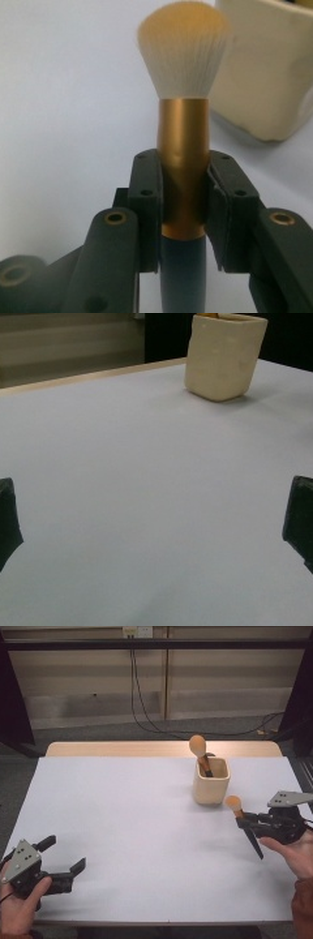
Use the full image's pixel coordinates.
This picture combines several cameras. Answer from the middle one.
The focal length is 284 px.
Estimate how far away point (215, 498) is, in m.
0.24
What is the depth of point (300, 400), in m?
0.44
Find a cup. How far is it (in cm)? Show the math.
Pixel: (225, 355)
Endpoints: (188, 352), (255, 362)
Apparent size = √((255 − 188)² + (362 − 352)²) = 68 px
Actual size ≈ 9.7 cm
Depth = focal length × actual size / apparent size = 284 × 9.7 / 68 = 40.5 cm
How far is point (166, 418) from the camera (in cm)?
37.1
